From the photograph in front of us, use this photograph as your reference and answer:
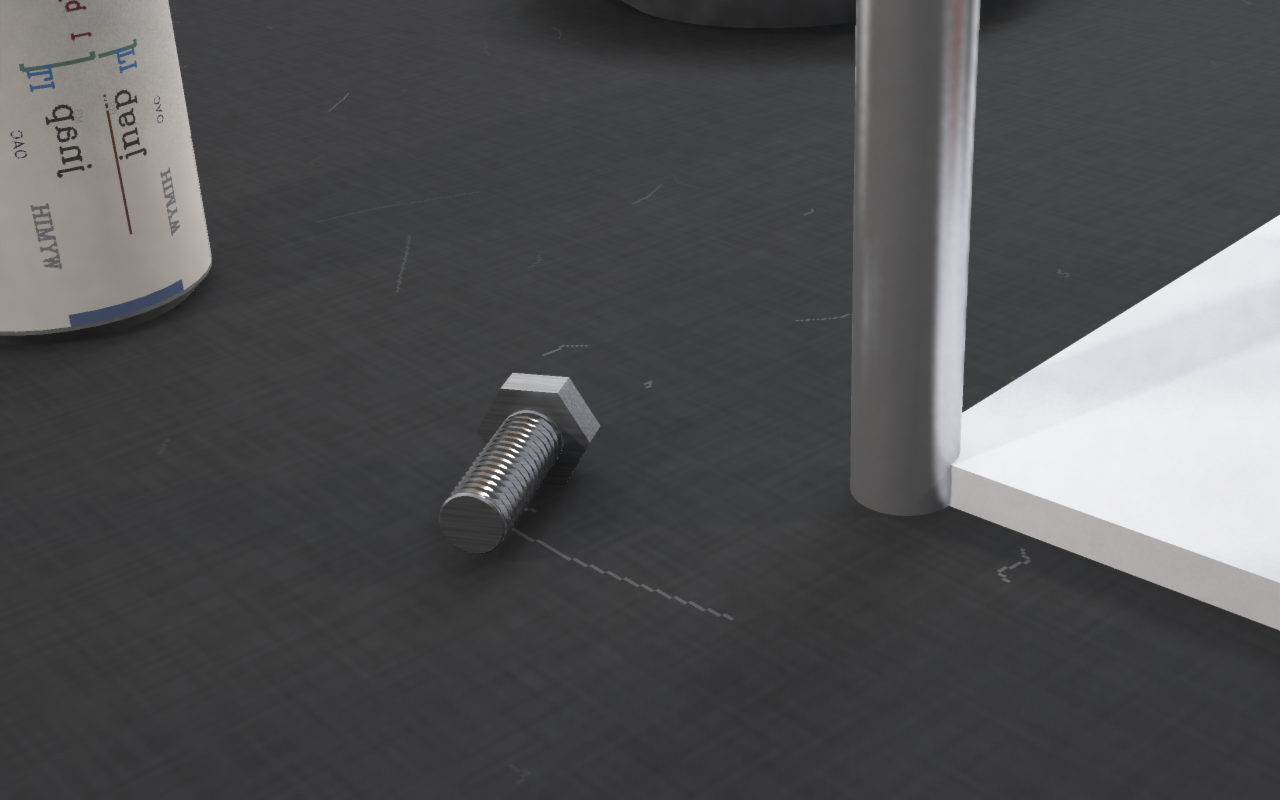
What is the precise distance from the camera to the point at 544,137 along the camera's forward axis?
19.45 inches

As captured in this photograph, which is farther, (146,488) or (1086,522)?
(146,488)

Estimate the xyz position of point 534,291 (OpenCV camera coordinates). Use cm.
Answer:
(-2.4, -2.5, 38.7)

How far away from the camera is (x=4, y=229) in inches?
14.03

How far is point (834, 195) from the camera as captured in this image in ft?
1.434

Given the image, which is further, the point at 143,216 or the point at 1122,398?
the point at 143,216

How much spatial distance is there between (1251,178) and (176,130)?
0.270 meters

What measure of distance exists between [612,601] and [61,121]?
0.554 feet

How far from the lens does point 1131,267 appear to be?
0.384m

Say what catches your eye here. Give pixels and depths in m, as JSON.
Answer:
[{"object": "bolt", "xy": [517, 458], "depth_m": 0.285}]

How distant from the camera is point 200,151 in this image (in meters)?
0.497

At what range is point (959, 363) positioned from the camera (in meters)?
0.281

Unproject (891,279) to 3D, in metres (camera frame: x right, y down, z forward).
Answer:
(0.041, -0.020, 0.270)

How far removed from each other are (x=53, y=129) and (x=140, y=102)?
0.067 ft

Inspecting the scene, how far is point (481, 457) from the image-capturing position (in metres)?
0.284

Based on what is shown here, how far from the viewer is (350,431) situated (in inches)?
12.89

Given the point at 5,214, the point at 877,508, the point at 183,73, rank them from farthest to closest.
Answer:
the point at 183,73 > the point at 5,214 > the point at 877,508
